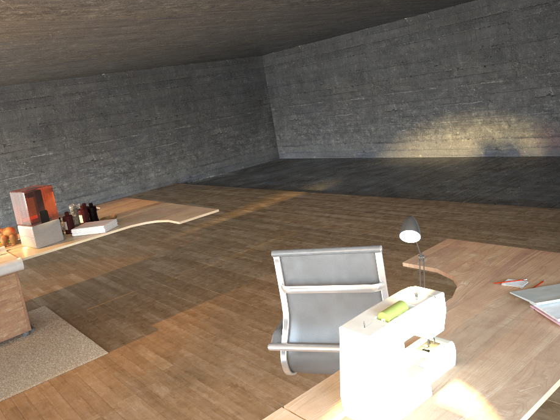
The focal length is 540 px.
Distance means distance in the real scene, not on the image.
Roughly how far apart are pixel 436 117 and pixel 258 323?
22.6 feet

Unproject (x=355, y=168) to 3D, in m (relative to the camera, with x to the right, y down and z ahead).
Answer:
(1.43, -0.78, 10.17)

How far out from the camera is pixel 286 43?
1065 centimetres

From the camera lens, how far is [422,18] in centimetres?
928

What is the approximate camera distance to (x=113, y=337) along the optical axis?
4206 millimetres

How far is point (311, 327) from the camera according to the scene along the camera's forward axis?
2.19m

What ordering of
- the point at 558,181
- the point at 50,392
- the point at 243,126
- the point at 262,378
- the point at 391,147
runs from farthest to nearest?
the point at 243,126 > the point at 391,147 > the point at 558,181 > the point at 50,392 > the point at 262,378

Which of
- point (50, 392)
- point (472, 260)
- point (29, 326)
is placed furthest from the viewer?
point (29, 326)

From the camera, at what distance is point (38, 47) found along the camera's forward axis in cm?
577

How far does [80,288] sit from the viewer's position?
5557 millimetres

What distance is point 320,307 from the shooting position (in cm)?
216

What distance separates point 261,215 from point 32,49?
3.44m

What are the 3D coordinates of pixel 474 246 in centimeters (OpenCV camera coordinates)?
(94, 18, 261)

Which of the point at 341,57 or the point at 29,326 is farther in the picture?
the point at 341,57

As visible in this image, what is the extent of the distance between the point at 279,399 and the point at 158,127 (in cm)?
927

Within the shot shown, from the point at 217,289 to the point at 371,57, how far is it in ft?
23.3

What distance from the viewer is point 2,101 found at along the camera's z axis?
9.56 metres

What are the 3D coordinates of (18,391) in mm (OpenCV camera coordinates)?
(-1695, 1164, 3626)

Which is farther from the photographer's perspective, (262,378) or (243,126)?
(243,126)

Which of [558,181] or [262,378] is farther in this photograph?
[558,181]

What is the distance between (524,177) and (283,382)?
5.42m

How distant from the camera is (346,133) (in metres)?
11.5

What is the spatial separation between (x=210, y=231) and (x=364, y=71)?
214 inches
